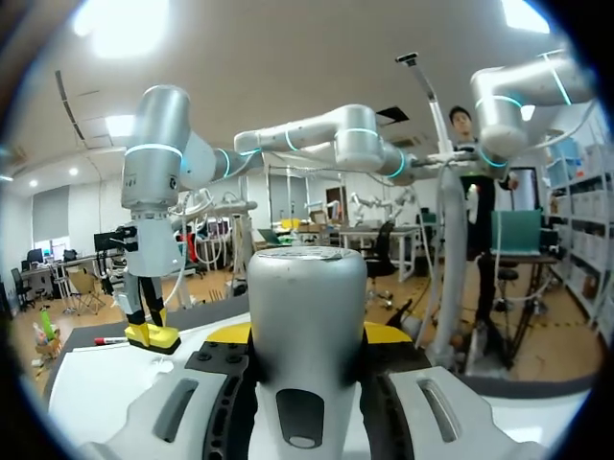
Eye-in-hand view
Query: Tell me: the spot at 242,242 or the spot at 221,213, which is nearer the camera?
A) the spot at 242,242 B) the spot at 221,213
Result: B) the spot at 221,213
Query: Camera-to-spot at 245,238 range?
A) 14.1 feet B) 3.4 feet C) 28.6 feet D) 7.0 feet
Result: D) 7.0 feet
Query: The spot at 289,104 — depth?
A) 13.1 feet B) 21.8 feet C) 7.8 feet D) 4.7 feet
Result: C) 7.8 feet
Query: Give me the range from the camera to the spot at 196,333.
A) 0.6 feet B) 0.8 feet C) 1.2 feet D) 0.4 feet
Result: C) 1.2 feet
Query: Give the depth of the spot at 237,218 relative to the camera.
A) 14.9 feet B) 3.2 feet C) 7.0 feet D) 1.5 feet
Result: C) 7.0 feet
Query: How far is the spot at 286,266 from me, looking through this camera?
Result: 0.2 feet.
